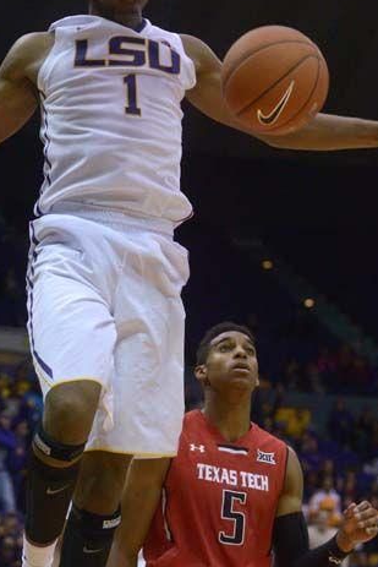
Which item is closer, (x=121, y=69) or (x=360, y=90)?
(x=121, y=69)

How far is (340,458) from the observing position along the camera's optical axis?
2473cm

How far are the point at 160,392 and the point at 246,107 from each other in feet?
3.39

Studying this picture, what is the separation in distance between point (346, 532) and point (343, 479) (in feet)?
56.0

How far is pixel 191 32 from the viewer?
2452 cm

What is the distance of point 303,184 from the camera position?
93.7 feet

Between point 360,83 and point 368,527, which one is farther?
point 360,83

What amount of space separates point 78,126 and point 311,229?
24.8m

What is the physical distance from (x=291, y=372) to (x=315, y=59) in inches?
868

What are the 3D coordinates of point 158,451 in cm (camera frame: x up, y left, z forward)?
(-56, 10, 543)

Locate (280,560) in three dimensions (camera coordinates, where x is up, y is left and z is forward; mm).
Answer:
(-1064, -353, 6301)

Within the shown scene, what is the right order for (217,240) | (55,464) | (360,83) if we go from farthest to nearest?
(217,240), (360,83), (55,464)

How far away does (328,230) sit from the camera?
99.7 feet

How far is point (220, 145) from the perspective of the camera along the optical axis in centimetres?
2758

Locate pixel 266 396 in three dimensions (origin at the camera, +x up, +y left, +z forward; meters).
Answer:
(-1.76, -1.21, 25.71)

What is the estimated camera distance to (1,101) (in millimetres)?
5686

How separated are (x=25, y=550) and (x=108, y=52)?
5.57 ft

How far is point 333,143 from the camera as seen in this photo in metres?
5.95

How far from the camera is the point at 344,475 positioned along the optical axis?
23.4 m

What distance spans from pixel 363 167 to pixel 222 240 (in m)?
4.29

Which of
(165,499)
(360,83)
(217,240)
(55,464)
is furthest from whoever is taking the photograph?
(217,240)

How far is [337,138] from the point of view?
5.97 meters
